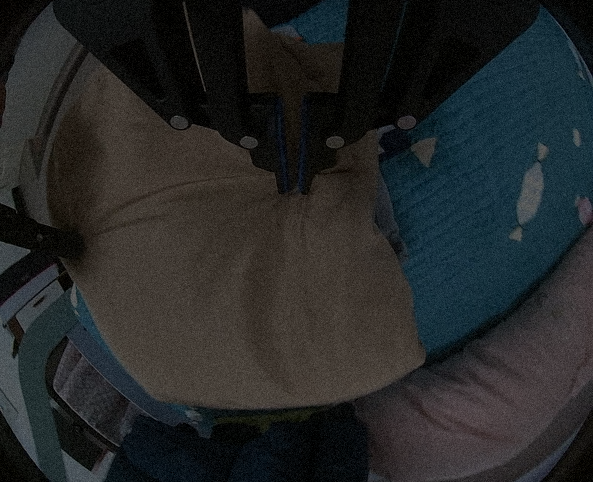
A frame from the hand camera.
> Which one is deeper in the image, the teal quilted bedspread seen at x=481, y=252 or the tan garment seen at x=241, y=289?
The teal quilted bedspread.
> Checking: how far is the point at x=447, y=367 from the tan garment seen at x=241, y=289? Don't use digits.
Thirty-three centimetres.
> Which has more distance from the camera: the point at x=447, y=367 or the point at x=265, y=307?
The point at x=447, y=367.
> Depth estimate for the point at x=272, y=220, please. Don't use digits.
Eleven centimetres.
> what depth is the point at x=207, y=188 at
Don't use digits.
Twelve centimetres.
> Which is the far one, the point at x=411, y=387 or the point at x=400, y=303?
The point at x=411, y=387.
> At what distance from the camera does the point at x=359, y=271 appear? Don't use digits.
Ten centimetres.
